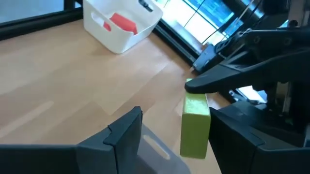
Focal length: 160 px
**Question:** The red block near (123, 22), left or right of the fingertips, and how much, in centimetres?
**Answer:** left by 9.6 centimetres

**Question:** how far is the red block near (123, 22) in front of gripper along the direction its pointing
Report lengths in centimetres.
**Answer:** about 33.3 centimetres

